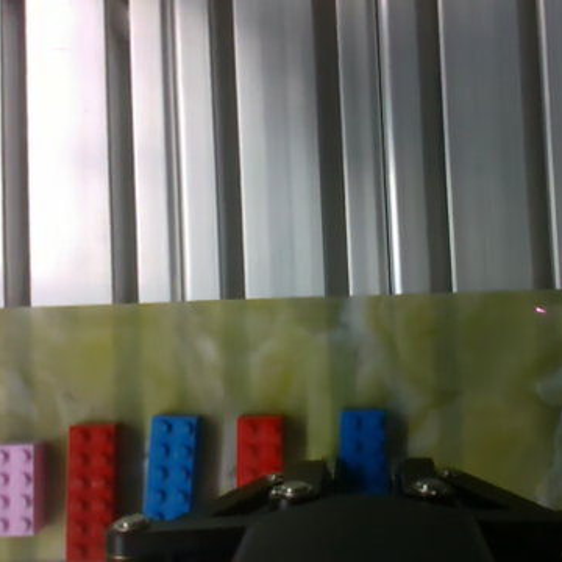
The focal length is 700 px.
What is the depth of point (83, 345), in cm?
26.3
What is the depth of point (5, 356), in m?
0.262
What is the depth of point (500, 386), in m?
0.266
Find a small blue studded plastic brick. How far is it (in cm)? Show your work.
Pixel: (172, 470)
Opposite edges: (149, 466), (196, 470)
Size in pixels = √((196 - 149)² + (470 - 466)²) = 47 px
Physical size ≈ 1.7 cm
Depth = focal length × physical size / size in pixels = 700 × 1.7 / 47 = 25.3 cm
